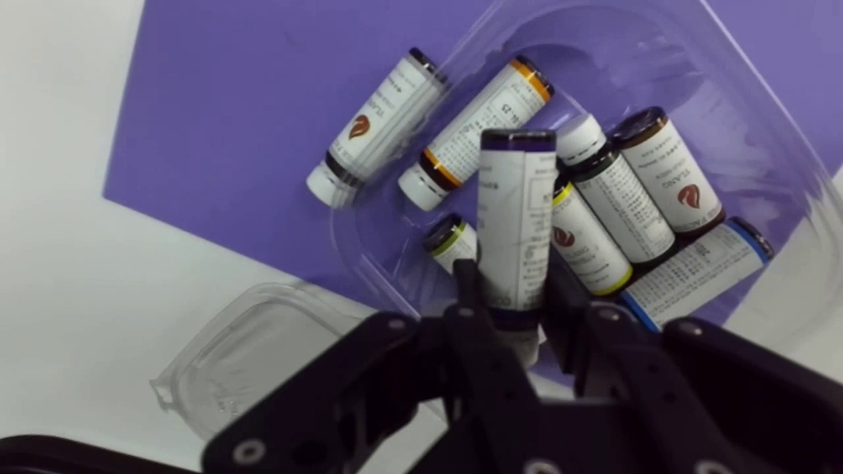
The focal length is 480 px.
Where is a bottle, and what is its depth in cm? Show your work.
Pixel: (516, 94)
Edge pixels: (410, 200), (538, 72)
Apparent size = √((538 - 410)² + (200 - 72)²) = 181 px
Actual size ≈ 7.6 cm
Distance = focal length × actual size / apparent size = 480 × 7.6 / 181 = 20.2 cm
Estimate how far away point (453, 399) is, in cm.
11.5
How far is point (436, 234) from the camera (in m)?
0.234
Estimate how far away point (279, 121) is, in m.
0.232
